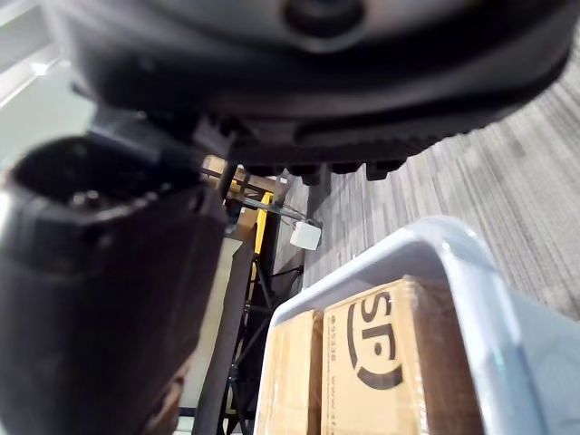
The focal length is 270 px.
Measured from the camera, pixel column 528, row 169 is 61.4 cm away.
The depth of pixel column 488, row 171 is 70.0 cm.
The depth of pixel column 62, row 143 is 5.5 cm.
